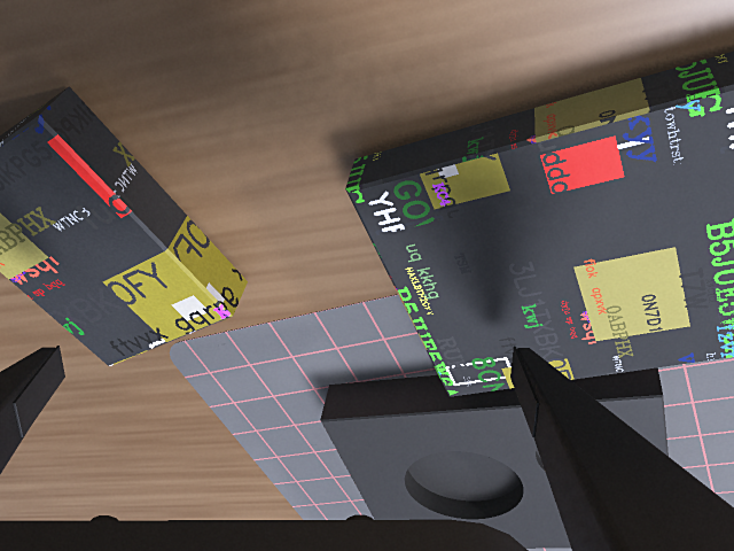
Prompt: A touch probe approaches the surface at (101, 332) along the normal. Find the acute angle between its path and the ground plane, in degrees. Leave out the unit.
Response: 90

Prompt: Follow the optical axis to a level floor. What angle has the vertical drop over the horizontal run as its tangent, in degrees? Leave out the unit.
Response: 48

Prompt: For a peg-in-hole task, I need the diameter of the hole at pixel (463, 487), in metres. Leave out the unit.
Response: 0.039

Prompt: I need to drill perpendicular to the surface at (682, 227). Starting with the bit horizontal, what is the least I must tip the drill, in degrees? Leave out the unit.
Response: 90

